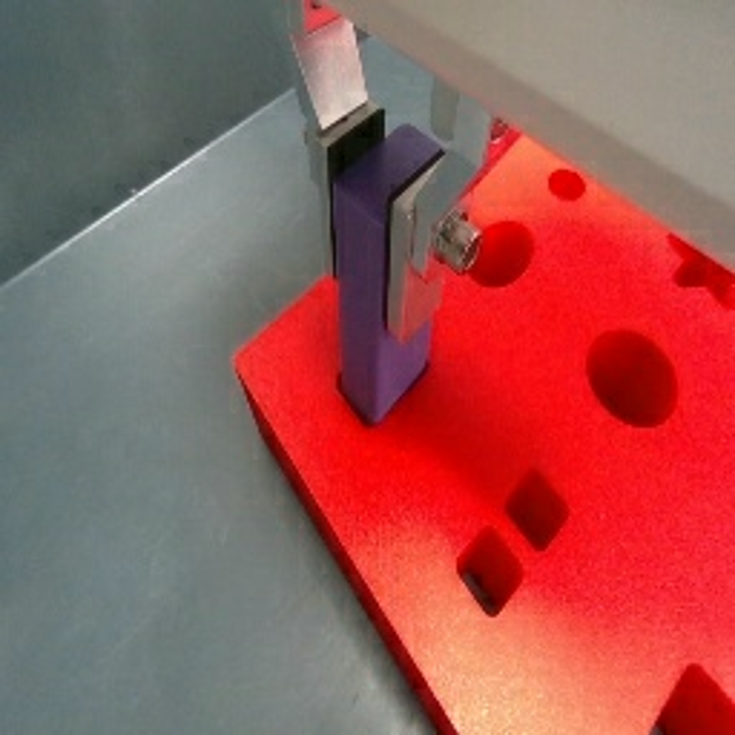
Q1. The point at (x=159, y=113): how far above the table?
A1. 1.1 in

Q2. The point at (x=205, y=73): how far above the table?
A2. 1.3 in

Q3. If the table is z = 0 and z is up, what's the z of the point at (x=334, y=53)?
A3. 5.4 in

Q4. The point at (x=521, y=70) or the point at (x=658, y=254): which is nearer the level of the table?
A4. The point at (x=658, y=254)

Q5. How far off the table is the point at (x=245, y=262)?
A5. 0.0 in

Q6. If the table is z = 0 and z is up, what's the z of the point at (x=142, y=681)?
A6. 0.0 in

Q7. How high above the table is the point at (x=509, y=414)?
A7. 1.9 in

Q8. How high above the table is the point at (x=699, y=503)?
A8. 2.0 in

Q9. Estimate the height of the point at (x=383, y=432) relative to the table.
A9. 1.8 in

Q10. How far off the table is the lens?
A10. 8.2 in

